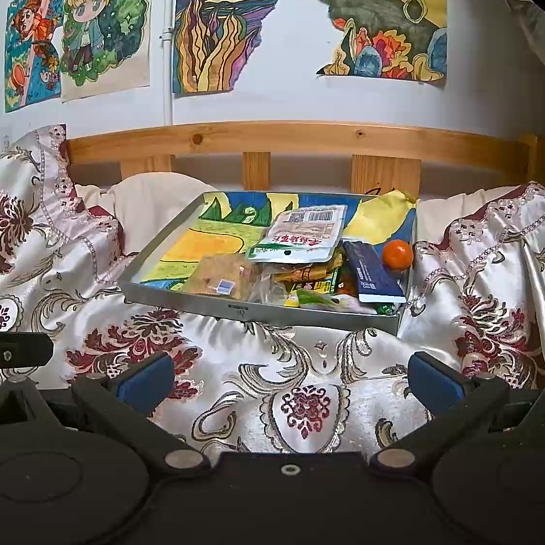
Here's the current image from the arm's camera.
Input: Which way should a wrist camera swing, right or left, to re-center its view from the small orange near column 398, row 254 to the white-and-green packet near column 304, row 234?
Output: left
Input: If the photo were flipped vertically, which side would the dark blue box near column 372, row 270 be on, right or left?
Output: right
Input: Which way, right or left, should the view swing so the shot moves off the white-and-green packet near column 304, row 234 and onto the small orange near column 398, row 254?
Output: right
